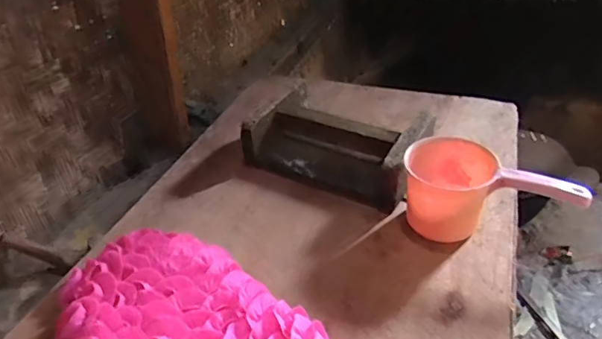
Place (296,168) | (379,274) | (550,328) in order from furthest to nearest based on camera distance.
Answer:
(550,328), (296,168), (379,274)

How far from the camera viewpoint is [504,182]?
0.696m

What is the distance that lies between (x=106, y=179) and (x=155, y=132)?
148 millimetres

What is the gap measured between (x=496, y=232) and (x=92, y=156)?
795mm

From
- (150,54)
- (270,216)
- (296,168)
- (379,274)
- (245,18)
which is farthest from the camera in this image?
(245,18)

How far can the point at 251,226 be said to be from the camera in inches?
32.44

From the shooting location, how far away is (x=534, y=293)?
72.48 inches

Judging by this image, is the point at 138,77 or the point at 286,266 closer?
the point at 286,266

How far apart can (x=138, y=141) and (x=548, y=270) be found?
165.7cm

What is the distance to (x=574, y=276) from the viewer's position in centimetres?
188.2

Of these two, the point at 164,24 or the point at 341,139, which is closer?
the point at 341,139

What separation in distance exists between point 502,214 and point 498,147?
0.200 m

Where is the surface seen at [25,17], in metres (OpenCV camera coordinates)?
(-0.450, -0.248, 0.810)

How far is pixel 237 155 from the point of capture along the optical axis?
37.60 inches

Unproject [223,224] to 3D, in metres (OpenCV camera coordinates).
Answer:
(-0.136, 0.097, 0.846)

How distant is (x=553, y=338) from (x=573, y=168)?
2.167ft

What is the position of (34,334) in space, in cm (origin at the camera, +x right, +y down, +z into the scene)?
(-35.7, 22.2, 64.6)

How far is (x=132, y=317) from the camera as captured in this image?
2.064 feet

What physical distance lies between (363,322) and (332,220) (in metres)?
0.209

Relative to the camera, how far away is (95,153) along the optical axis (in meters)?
1.022

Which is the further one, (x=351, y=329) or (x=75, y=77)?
(x=75, y=77)

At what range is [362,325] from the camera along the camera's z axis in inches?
25.14

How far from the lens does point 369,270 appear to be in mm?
728
